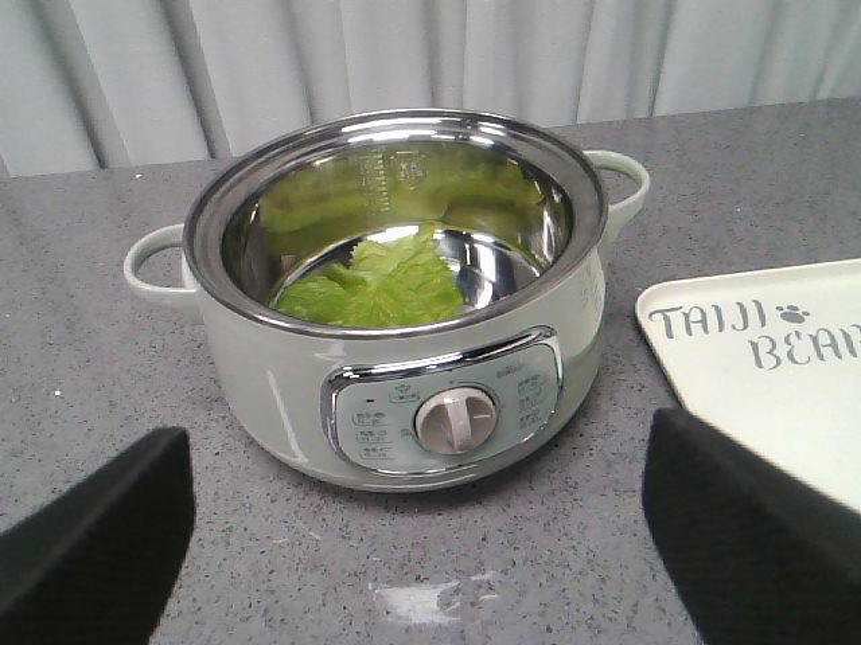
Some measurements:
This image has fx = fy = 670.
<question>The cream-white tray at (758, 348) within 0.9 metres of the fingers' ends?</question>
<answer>Yes.</answer>
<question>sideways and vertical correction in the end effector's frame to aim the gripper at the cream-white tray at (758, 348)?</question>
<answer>0.234 metres to the right, 0.124 metres down.</answer>
